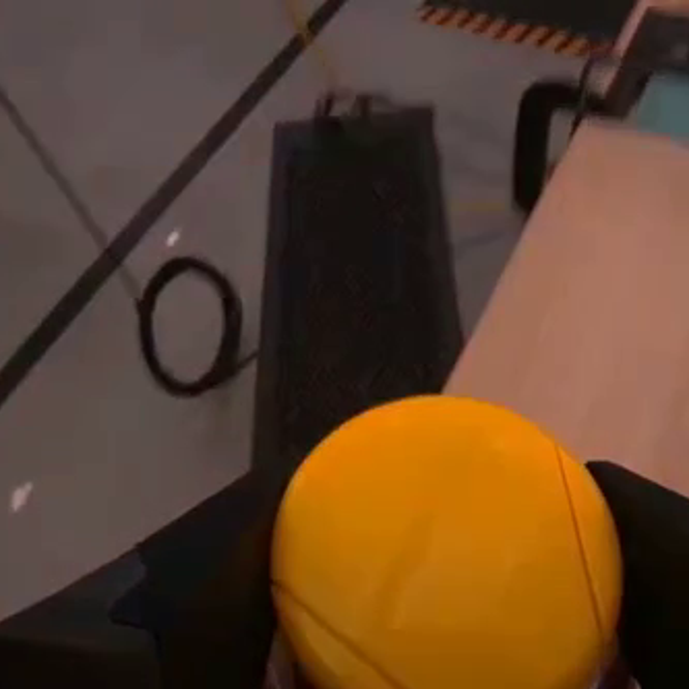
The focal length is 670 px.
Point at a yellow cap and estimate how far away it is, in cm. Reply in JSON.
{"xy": [447, 555], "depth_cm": 8.2}
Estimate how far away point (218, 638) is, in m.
0.073
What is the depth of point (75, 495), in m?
1.427
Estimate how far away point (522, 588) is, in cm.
8.1
